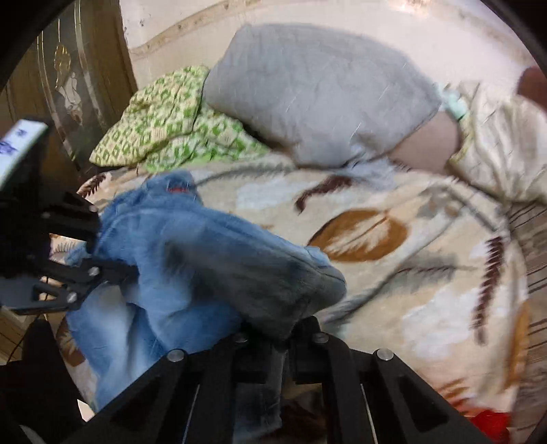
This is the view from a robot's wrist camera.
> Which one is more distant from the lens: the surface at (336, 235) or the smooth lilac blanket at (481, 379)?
smooth lilac blanket not found
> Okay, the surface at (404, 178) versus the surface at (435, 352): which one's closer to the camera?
the surface at (435, 352)
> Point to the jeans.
(191, 260)
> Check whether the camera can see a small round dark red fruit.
no
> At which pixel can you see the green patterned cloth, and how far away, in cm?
(171, 126), 44.9 cm
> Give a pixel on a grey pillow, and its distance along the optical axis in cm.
(321, 92), 32.4 cm
